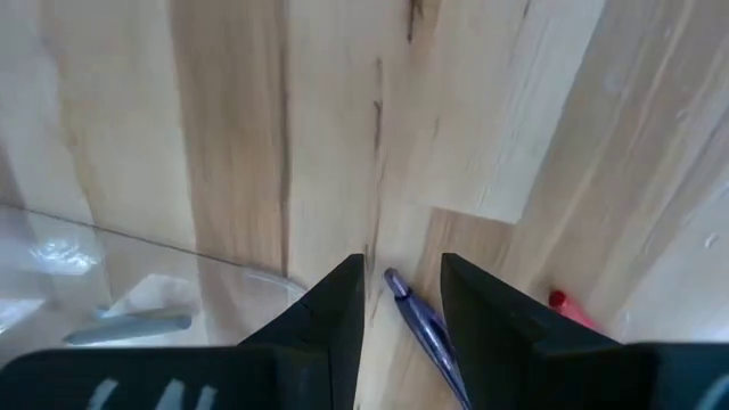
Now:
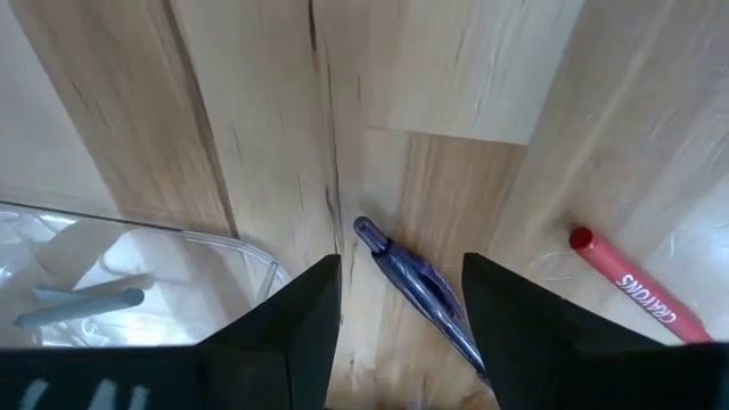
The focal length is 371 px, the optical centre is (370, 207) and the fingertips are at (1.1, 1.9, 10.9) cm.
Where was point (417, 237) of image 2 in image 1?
[430, 291]
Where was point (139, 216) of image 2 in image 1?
[209, 252]
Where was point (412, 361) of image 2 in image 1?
out of view
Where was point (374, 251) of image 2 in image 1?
[397, 295]
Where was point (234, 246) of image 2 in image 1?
[281, 283]
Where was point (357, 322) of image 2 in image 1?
[369, 371]
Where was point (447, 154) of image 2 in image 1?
[458, 226]
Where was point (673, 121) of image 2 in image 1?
[615, 216]
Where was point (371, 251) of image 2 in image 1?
[395, 295]
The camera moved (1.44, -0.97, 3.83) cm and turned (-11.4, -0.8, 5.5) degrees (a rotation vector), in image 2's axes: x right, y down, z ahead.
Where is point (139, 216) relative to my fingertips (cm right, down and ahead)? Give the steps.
Same point in image 1: (209, 252)
Lens distortion: small
Corrected for the turn = (209, 252) rotated by (11.4, 0.8, -5.5) degrees = (218, 193)
Shift in x = 218 − 139 = 79 px
Pixels from centre = 218 − 370 = -152 px
Depth = (focal length × move right − pixels from centre × move ahead) ÷ shift = (371 × 1.44 − (-152) × 3.83) ÷ 79 = (534.24 − (-582.16)) ÷ 79 = 1116.4 ÷ 79 = 14.1 cm
Right of the camera ≈ -8.9 cm
Down from the camera ≈ 0.4 cm
From the fingertips = (right, down, depth) − fingertips = (-8.9, 0.4, 14.1) − (1.1, 1.9, 10.9) = (-10.0, -1.5, 3.2) cm
Between the fingers? no
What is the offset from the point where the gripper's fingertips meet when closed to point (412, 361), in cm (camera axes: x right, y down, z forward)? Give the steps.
Same point in image 1: out of view, so can't triangulate
Depth ≈ 18.4 cm
Right of the camera = (x − centre x) × depth ÷ focal length = (412 − 370) × 18.4 ÷ 371 = 2.1 cm
Down from the camera = (y − centre y) × depth ÷ focal length = (361 − 207) × 18.4 ÷ 371 = 7.6 cm
From the fingertips = (right, down, depth) − fingertips = (2.1, 7.6, 18.4) − (1.1, 1.9, 10.9) = (1.0, 5.7, 7.5) cm
Between the fingers? no
